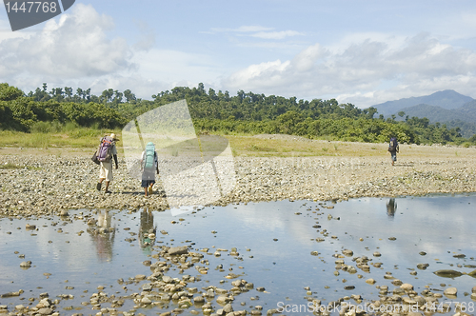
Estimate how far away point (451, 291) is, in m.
7.68
